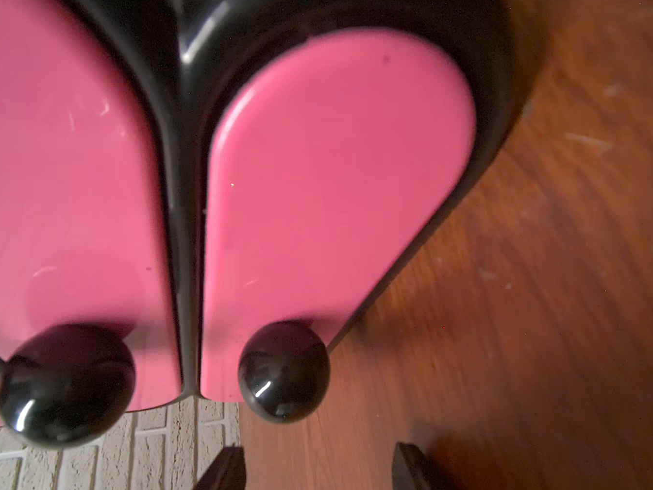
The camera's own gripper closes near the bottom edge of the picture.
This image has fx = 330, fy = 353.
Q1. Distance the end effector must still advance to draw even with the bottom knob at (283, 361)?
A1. about 13 mm

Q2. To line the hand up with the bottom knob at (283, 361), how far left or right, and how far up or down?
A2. left by 13 mm; up by 26 mm

